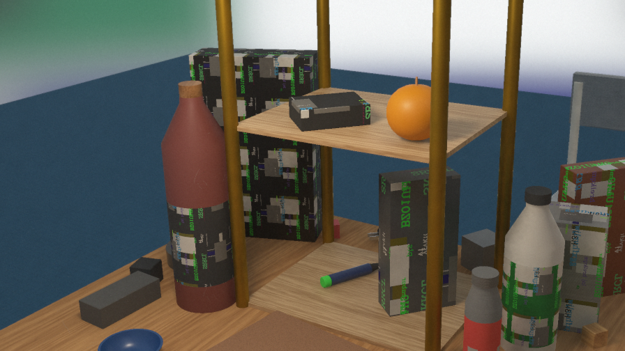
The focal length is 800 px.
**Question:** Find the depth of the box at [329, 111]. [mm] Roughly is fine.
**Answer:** 986

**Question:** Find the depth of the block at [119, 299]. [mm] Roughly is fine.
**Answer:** 1073

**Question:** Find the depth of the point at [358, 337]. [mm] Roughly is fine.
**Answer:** 1015

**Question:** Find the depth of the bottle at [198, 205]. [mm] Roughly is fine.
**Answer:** 1038

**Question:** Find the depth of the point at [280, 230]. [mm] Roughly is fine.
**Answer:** 1304

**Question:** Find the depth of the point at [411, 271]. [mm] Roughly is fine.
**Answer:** 1043

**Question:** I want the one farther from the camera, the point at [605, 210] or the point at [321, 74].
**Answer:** point at [321, 74]

